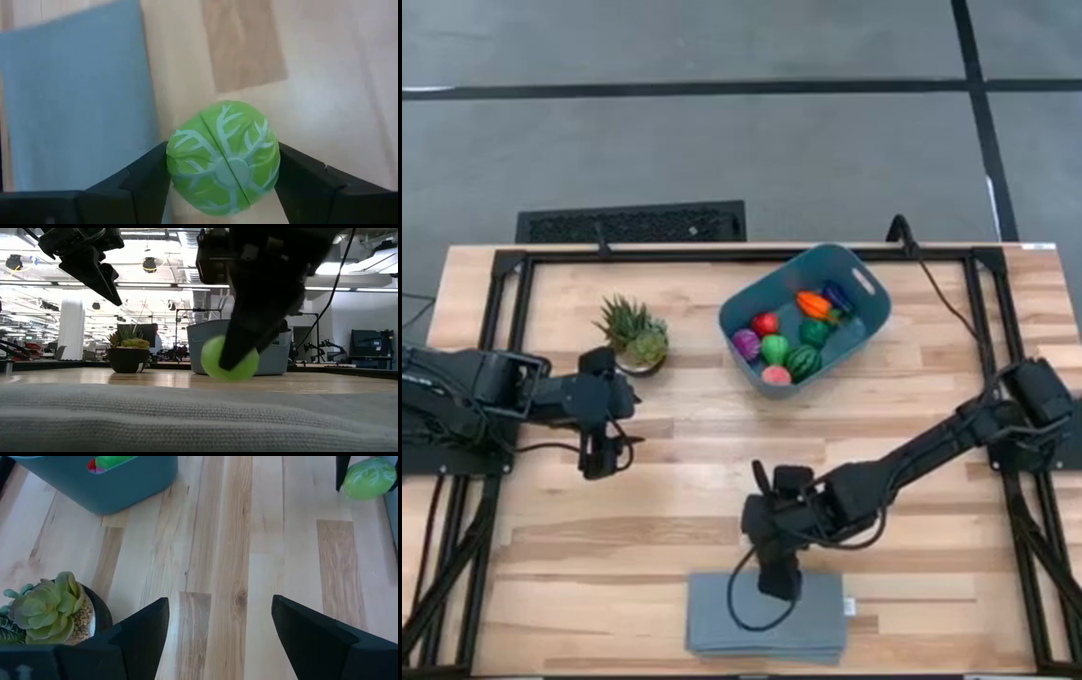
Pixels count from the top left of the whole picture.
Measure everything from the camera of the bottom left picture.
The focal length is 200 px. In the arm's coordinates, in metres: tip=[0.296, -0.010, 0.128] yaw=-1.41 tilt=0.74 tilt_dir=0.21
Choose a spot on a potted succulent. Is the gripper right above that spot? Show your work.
Potted succulent: at (47, 607)
Going straight down, the gripper lands at: (215, 631)
Gap right in the image ≈ -0.150 m
Gap up in the image ≈ 0.013 m
Image right, in the arm's axes = (cos(yaw), sin(yaw)) = (cos(-1.41), sin(-1.41)) = (0.160, -0.987)
Image up, in the arm's axes = (-sin(yaw), cos(yaw)) = (0.987, 0.160)
Move = gap right × image right + gap up × image up = -0.150 × (0.160, -0.987) + 0.013 × (0.987, 0.160) = (-0.011, 0.150) m
Goal = tip + move = (0.296, -0.010) + (-0.011, 0.150) = (0.285, 0.140) m
Distance to move = √((-0.011)² + 0.150²) = 0.150 m
Lined up (within 0.02 m)? 0.150 ≥ 0.02, so no
